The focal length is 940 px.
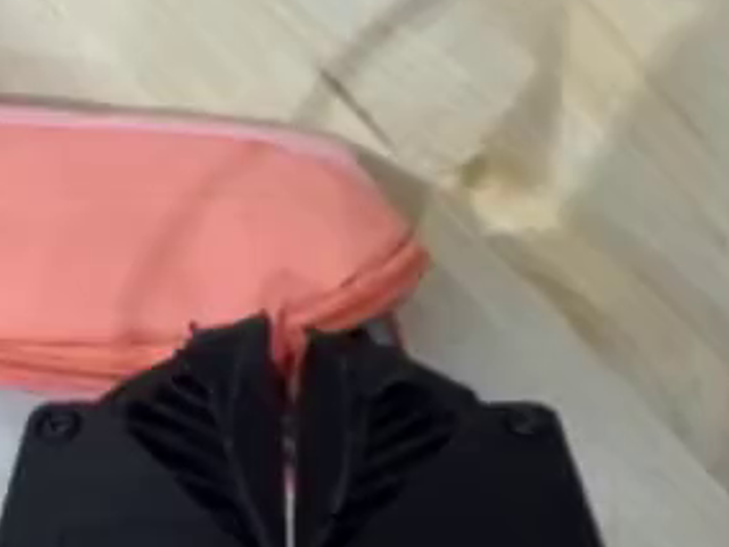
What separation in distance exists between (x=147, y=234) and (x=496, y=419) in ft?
0.36

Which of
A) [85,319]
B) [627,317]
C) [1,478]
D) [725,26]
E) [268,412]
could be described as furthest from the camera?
[1,478]

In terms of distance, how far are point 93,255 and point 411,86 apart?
10.4 centimetres

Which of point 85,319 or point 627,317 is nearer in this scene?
point 85,319

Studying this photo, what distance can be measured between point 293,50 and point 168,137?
4.8 centimetres

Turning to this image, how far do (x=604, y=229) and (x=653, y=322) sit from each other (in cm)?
3.1

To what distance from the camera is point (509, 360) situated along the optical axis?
29.3cm

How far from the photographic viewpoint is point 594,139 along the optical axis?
269 millimetres

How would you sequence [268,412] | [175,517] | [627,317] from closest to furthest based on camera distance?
[175,517] < [268,412] < [627,317]

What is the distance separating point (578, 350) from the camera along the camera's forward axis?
0.944 ft

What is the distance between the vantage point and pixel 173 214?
241 millimetres

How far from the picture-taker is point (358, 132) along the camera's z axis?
28.3cm

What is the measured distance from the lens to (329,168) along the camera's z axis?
258 millimetres

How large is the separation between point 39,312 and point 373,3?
12.8cm

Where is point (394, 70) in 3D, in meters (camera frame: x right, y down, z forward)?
(0.008, -0.059, 0.275)

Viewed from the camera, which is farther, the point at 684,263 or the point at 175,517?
the point at 684,263

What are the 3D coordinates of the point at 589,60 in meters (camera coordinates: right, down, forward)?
(0.061, -0.058, 0.263)

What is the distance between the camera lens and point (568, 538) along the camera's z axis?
0.14m

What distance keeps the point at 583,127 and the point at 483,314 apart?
63 mm

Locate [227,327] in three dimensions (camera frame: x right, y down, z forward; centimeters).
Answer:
(-2.8, 1.1, 18.9)

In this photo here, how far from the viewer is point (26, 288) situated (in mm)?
234

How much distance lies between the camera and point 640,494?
0.973ft

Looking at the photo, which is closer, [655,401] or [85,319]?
[85,319]
